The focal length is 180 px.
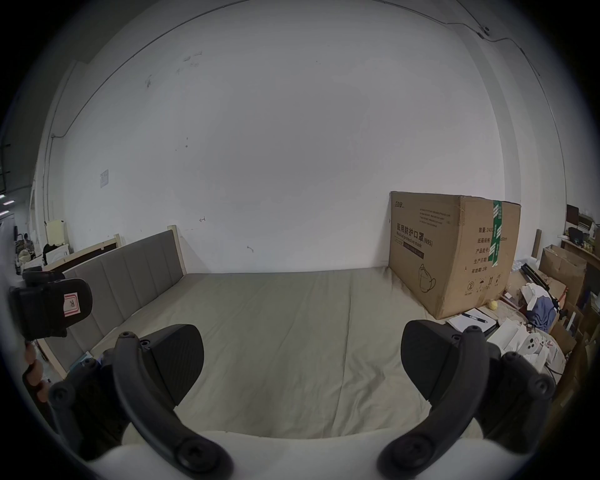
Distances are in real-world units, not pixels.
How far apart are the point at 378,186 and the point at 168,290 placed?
1509mm

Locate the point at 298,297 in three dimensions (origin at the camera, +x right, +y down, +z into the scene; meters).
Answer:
(-0.005, 0.282, 0.857)

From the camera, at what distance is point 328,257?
3.765 feet

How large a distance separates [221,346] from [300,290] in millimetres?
503

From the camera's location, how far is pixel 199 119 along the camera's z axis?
0.944m

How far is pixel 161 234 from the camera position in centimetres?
97.9

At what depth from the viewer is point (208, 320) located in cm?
67.6

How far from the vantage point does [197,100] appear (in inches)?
35.39

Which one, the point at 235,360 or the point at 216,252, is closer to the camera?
the point at 235,360

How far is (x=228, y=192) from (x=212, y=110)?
62.3 cm

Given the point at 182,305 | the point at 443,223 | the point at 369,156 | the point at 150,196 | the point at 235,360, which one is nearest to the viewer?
the point at 235,360

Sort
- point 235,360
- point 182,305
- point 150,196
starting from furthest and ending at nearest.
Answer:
point 150,196 → point 182,305 → point 235,360

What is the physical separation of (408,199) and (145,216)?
1.936 metres

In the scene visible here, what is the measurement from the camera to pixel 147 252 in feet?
2.707

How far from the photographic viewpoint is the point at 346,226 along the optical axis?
42.91 inches

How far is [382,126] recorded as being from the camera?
0.903 m

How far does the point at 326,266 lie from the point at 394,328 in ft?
2.133

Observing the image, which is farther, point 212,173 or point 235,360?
point 212,173

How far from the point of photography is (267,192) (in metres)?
1.065

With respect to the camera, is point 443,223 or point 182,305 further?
point 182,305

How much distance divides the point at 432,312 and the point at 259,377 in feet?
2.350

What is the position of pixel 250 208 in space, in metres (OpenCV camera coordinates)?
(-0.317, -0.204, 1.096)

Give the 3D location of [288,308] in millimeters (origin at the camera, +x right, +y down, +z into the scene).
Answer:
(-50, 308, 761)
